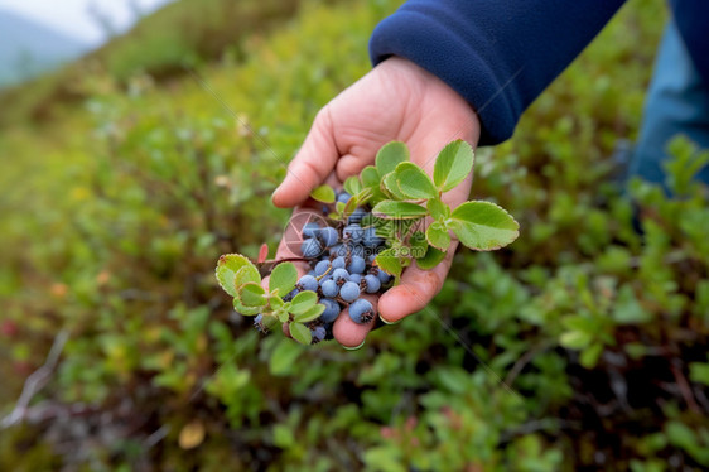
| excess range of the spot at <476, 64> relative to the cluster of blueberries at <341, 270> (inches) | 2.6 |
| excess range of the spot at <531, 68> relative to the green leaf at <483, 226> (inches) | 3.9 |
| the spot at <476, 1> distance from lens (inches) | 12.3 |
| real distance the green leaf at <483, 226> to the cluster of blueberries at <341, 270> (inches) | 2.7 |
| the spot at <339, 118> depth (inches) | 12.2 |
